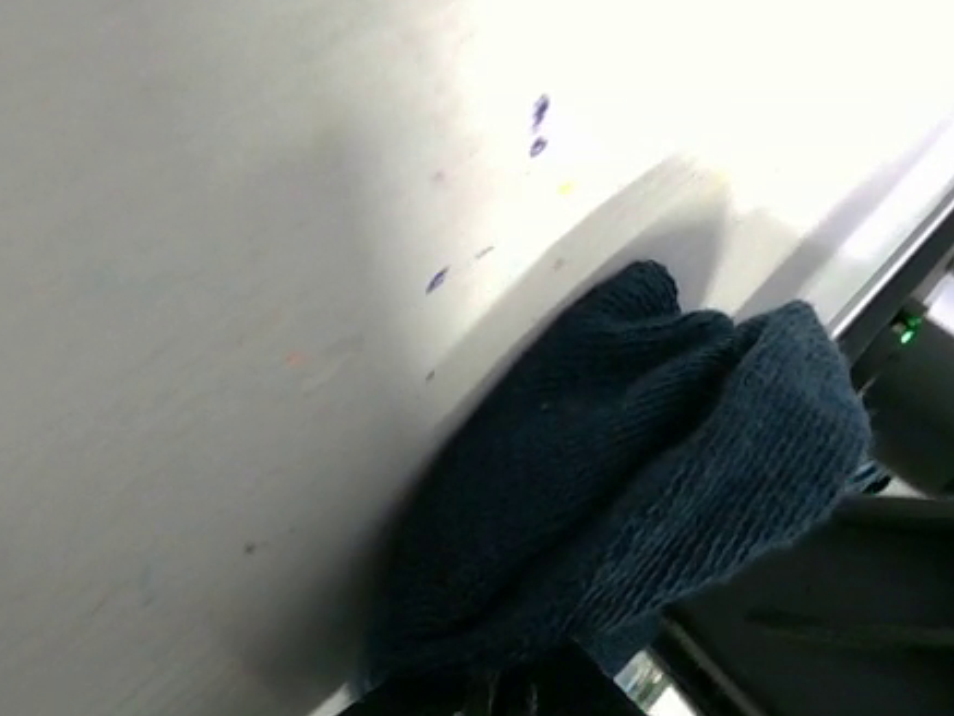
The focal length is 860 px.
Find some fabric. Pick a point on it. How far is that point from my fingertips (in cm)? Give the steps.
Where the fingertips would meet: at (519, 589), depth: about 14.9 cm
Fabric: at (660, 444), depth: about 10.0 cm
Forward = object depth - fingertip depth = 10.0 - 14.9 = -4.9 cm
Right of the fingertips: about 1.8 cm
Down from the fingertips: about -2.3 cm
Total distance = sqrt(forward^2 + right^2 + down^2) = sqrt((-4.9)^2 + 1.8^2 + (-2.3)^2) = 5.7 cm
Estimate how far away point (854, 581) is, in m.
0.152
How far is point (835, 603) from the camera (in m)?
0.151
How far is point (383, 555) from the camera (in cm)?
10.9
